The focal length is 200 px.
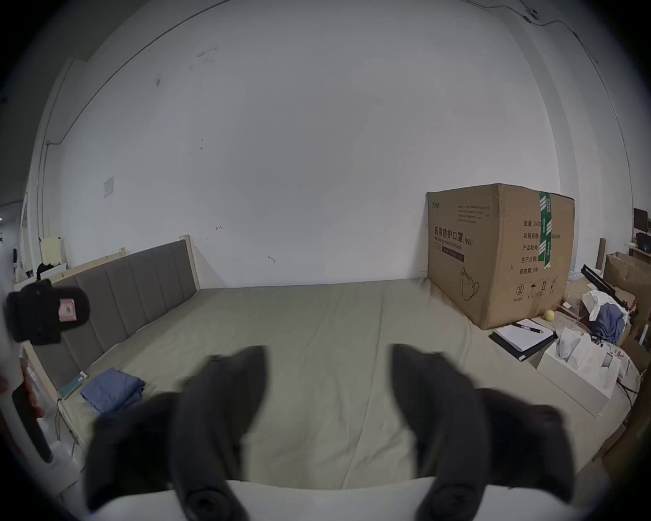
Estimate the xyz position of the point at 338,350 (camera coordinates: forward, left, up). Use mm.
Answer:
(577, -41, -272)

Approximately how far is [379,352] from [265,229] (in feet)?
2.95

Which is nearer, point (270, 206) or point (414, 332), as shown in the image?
point (414, 332)

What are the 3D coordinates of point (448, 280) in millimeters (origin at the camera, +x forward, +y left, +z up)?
(855, -580, -92)

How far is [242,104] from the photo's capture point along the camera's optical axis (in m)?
0.96

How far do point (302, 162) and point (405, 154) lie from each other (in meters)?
0.57

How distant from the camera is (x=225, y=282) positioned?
4.073 ft

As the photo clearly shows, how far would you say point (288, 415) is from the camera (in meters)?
0.36

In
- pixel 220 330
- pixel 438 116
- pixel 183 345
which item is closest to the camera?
pixel 183 345

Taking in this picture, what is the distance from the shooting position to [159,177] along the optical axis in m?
1.09

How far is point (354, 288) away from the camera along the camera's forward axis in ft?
3.49

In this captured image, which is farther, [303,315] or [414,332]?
[303,315]

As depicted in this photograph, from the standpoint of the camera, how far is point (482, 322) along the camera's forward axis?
0.56 m

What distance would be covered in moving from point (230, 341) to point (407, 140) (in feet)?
4.23

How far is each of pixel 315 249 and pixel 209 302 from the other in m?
0.68

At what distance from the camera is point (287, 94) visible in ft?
3.07

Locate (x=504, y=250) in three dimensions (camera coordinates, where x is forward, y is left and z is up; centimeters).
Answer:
(48.2, -56.4, 3.2)

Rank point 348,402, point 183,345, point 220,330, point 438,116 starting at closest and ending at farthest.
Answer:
point 348,402
point 183,345
point 220,330
point 438,116

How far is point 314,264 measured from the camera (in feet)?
3.85

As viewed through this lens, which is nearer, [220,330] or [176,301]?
[220,330]

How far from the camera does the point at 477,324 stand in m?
0.59

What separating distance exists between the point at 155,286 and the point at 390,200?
1.36 m

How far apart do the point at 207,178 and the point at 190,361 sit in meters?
1.06
